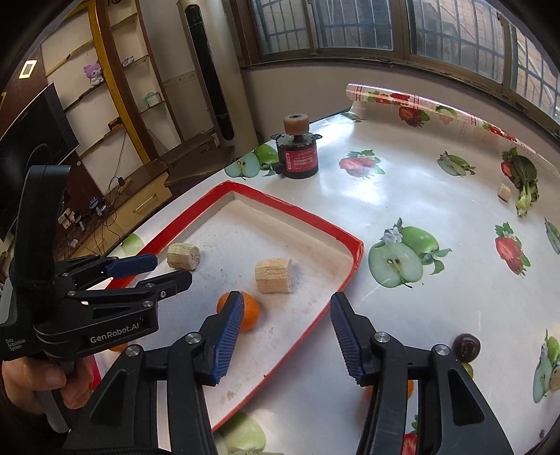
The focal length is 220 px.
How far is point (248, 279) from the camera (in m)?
0.21
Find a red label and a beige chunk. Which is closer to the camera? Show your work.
Red label: pixel (302, 160), depth ≈ 28.3 cm
Beige chunk: pixel (271, 272), depth ≈ 18.0 cm
Compare the depths: 18.0 < 28.3
Closer to the camera: beige chunk
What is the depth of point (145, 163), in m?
1.59
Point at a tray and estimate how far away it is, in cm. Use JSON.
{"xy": [238, 226], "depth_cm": 25.8}
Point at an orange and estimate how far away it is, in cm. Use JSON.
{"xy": [251, 313], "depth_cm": 16.3}
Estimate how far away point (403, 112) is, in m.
0.37
